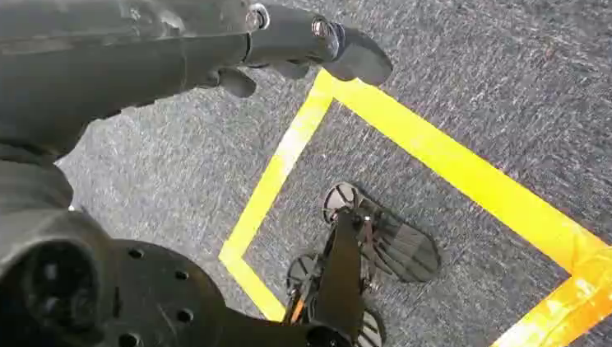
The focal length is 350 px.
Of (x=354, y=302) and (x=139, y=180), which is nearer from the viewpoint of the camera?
(x=354, y=302)

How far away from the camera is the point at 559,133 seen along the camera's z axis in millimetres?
458

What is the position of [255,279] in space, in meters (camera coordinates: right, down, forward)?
(-0.112, 0.235, 0.771)

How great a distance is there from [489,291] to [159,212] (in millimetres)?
800

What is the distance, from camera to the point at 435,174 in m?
0.542

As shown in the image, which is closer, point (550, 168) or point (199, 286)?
point (199, 286)

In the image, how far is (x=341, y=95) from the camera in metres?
0.625

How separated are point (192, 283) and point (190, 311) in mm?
20

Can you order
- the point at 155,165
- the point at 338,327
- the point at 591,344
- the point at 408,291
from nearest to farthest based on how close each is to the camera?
the point at 338,327, the point at 591,344, the point at 408,291, the point at 155,165

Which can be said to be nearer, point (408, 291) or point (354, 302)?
point (354, 302)

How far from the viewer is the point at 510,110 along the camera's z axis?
1.593 ft

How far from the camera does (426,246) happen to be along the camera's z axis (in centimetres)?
54.7

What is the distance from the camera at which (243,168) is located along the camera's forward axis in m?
0.773

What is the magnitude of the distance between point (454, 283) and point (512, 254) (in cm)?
9.4

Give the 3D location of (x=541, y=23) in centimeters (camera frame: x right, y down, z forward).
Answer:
(30.9, -19.6, 46.3)

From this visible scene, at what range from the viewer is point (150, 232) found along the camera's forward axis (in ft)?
3.194

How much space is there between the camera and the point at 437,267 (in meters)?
0.543

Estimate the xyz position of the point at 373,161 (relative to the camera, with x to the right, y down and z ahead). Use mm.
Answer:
(113, -20, 596)

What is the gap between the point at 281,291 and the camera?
28.82 inches

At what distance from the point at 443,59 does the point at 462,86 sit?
0.162 ft

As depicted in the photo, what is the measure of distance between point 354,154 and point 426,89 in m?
0.156

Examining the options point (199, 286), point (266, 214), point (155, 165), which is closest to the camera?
point (199, 286)

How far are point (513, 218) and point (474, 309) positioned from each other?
0.489 feet
